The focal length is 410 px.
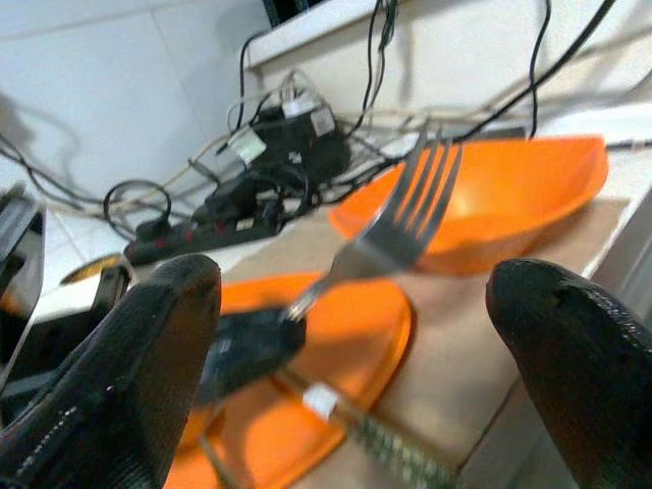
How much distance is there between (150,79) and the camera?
676mm

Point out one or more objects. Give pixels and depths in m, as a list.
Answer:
- fork [408, 219]: 0.146 m

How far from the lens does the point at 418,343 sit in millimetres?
248

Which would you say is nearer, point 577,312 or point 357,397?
point 577,312

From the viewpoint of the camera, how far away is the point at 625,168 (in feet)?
1.165

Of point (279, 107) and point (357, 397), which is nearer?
point (357, 397)

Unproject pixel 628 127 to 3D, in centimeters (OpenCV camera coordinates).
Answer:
(28.7, -10.9, 38.9)

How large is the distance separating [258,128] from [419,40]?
27.1 cm

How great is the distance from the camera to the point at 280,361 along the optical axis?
17.0 cm

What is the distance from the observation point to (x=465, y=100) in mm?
499

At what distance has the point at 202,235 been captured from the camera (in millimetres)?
542

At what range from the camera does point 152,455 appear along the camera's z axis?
64mm

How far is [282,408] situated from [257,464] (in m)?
0.034

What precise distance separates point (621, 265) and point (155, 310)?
284mm

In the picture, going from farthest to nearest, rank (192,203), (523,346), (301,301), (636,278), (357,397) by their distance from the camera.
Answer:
(192,203), (636,278), (357,397), (301,301), (523,346)

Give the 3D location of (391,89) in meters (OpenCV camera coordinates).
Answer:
(0.090, -0.215, 0.574)

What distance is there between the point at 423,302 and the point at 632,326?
22.0 centimetres

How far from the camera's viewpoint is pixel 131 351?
6.1 centimetres
